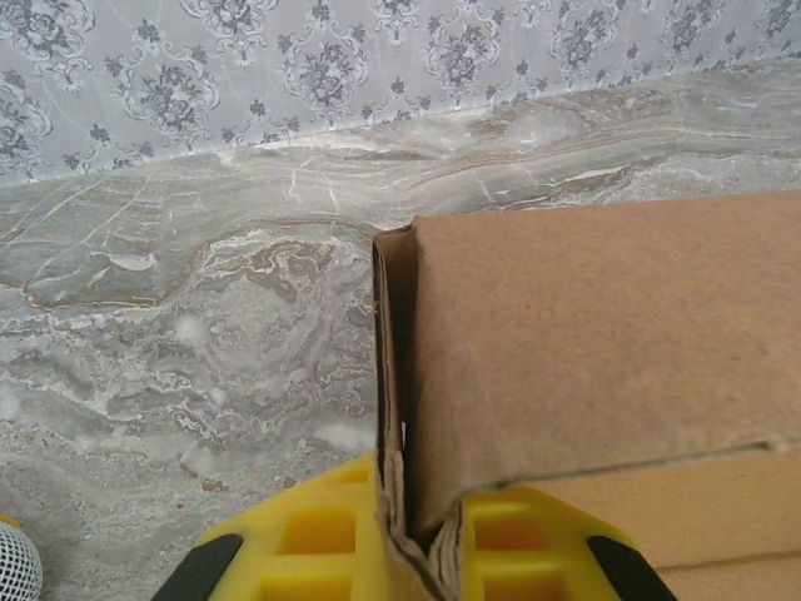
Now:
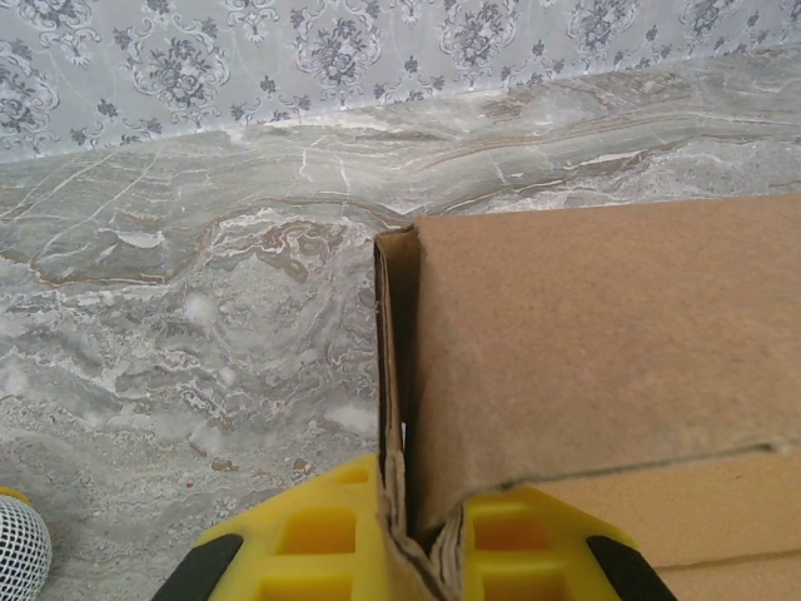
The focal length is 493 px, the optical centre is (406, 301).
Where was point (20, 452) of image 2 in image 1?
[12, 476]
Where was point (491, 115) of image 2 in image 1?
[476, 134]
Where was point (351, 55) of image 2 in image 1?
[338, 78]
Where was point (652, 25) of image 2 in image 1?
[632, 44]
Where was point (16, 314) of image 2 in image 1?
[9, 339]
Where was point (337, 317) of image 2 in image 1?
[326, 336]
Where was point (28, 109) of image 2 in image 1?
[21, 136]
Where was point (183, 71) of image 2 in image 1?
[174, 97]
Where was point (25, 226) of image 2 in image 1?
[18, 250]
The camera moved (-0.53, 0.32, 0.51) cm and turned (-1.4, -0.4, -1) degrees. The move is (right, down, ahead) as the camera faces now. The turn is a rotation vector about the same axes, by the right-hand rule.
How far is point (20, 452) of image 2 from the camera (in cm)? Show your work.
Same point in image 1: (12, 476)
Lens distortion: small
With the camera's turn undone = (12, 476) rotated by (1.4, 0.4, 1) degrees = (18, 455)
Disparity in y = 455 - 452 = 3 px, too small to triangulate
Estimated depth ≈ 21.6 cm
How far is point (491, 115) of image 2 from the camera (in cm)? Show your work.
Same point in image 1: (476, 134)
Lens distortion: small
With the camera's turn undone = (476, 134) rotated by (1.4, 0.4, 1) degrees = (483, 122)
Disparity in x = 483 - 491 = -8 px, too small to triangulate
Estimated depth ≈ 38.5 cm
